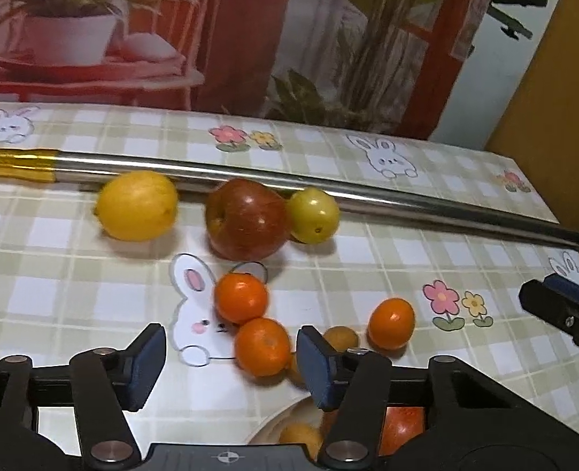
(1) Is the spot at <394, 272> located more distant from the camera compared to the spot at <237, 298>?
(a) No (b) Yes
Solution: (b)
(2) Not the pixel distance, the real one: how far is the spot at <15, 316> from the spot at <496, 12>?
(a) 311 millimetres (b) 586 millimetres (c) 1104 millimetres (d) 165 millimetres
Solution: (c)
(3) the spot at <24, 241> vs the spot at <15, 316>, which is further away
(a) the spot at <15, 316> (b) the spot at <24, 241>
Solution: (b)
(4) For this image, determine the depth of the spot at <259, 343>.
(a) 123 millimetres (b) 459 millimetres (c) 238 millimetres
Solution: (c)
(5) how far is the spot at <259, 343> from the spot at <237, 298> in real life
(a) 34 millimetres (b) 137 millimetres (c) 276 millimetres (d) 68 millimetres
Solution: (a)
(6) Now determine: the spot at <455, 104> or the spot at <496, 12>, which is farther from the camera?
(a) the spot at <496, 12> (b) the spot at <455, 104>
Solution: (b)
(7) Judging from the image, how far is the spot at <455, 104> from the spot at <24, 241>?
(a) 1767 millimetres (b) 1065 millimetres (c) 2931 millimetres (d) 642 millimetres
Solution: (b)
